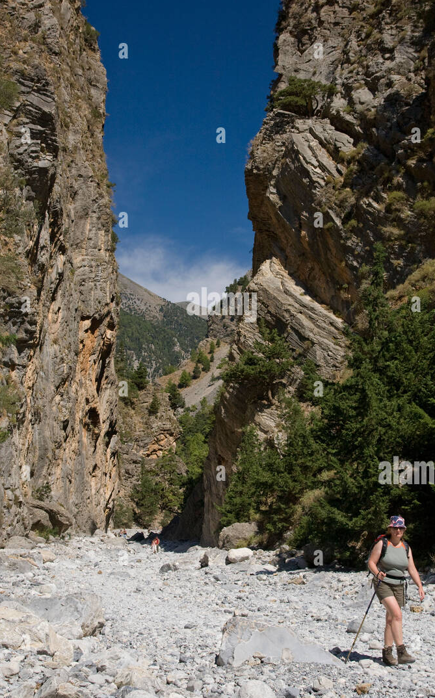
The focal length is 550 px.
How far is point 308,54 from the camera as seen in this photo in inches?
1350

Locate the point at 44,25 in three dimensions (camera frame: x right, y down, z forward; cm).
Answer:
(-813, -1521, 2577)

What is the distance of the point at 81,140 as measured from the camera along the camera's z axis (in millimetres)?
33075

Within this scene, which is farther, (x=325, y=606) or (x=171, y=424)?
(x=171, y=424)

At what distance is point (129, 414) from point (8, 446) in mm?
43269

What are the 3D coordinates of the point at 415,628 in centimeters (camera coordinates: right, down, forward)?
(250, 352, 706)

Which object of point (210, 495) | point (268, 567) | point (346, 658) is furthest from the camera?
point (210, 495)

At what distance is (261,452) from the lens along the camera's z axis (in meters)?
24.4

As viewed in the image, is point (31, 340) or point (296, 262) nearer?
point (31, 340)

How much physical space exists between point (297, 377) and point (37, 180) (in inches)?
572

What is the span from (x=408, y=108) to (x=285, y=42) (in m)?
14.1

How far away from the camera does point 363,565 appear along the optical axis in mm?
11963

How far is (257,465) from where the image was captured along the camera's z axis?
21451 millimetres

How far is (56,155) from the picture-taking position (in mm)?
22874

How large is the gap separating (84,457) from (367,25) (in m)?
29.7

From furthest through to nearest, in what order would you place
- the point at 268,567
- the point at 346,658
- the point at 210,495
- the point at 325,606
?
the point at 210,495
the point at 268,567
the point at 325,606
the point at 346,658

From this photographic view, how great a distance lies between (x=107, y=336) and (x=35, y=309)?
15621mm

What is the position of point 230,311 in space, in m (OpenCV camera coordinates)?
(0.80, -2.30, 33.92)

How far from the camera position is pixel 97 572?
1458 centimetres

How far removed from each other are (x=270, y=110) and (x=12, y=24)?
15.6m

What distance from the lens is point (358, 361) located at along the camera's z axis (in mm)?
14430

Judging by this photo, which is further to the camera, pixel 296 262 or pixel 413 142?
pixel 296 262

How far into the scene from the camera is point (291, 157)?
98.1 ft
